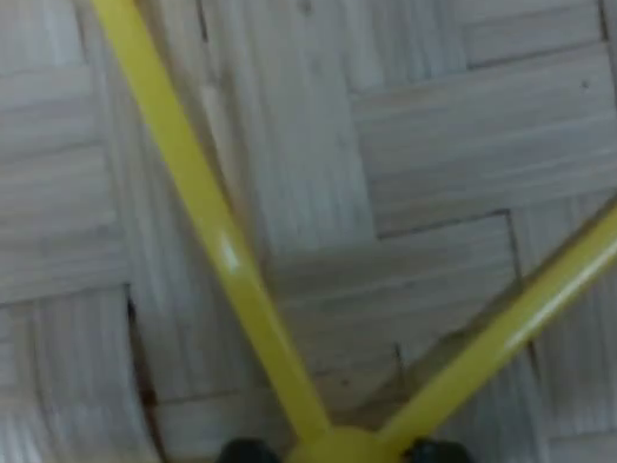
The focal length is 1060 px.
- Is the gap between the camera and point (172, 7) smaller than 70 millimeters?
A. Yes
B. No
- B
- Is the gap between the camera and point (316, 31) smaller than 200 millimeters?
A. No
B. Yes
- B
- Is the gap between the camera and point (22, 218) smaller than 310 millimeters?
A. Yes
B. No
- A
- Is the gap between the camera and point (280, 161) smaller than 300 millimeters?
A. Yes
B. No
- A
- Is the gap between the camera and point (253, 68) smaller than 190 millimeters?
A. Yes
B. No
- A
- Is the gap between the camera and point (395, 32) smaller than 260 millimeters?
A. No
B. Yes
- B
